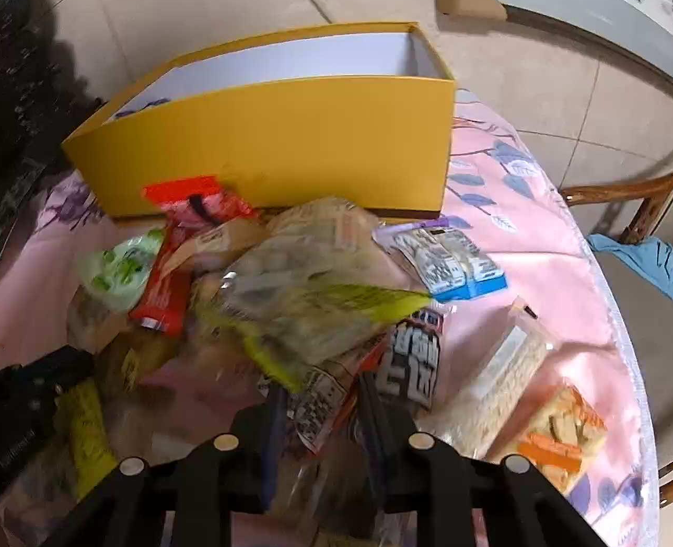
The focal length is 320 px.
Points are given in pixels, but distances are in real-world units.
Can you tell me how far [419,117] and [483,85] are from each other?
1.252 feet

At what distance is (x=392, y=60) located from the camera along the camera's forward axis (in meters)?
0.31

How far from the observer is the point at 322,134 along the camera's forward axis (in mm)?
182

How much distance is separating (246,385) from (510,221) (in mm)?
228

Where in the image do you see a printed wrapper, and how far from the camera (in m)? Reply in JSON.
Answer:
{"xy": [323, 403], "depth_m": 0.117}

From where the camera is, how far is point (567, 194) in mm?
462

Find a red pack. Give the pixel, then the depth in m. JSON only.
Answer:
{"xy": [195, 202], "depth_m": 0.190}

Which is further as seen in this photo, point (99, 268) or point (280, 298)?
point (99, 268)

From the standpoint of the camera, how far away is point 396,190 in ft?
0.70

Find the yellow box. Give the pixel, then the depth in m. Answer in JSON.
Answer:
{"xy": [276, 137], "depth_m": 0.187}

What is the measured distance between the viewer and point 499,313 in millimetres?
187

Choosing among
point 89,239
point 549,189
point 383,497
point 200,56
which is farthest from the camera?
point 200,56

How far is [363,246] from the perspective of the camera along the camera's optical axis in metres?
0.17

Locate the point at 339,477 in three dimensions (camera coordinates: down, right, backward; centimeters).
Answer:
(9.3, 0.2, -12.5)

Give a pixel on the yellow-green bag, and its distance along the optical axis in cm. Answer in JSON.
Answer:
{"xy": [318, 314], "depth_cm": 13.8}

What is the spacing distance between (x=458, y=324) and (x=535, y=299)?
0.06 meters

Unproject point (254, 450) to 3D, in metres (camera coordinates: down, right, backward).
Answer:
(0.045, -0.021, -0.071)

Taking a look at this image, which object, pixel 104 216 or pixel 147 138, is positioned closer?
pixel 147 138

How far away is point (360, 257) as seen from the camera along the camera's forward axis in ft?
0.54

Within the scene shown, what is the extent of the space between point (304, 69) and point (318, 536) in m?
0.43

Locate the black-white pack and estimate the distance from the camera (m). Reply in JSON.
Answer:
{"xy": [415, 364], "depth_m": 0.152}

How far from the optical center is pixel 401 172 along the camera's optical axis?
198 millimetres
